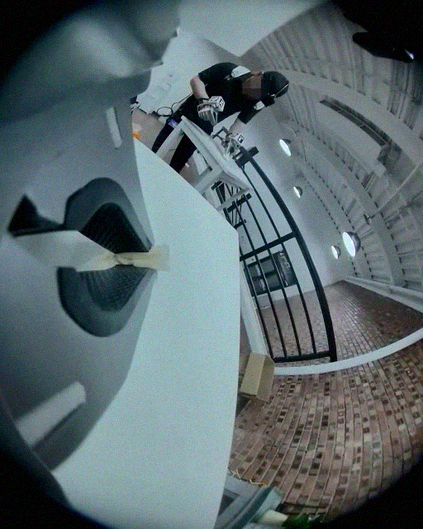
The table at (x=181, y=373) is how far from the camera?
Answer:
0.09 m
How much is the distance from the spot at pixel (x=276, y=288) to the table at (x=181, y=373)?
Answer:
6.47 m
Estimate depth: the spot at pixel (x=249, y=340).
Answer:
1.26 m
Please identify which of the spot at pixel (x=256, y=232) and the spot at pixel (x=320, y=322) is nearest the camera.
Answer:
the spot at pixel (x=320, y=322)
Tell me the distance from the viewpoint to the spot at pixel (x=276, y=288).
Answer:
5.69 m
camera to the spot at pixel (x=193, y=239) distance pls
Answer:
0.18 m
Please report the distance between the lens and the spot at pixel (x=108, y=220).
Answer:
0.06 m
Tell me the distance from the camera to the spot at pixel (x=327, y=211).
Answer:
3.95 m
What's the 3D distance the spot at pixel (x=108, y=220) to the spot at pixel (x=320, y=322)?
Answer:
3.01 m
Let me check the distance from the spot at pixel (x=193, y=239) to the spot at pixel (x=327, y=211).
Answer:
6.36 m
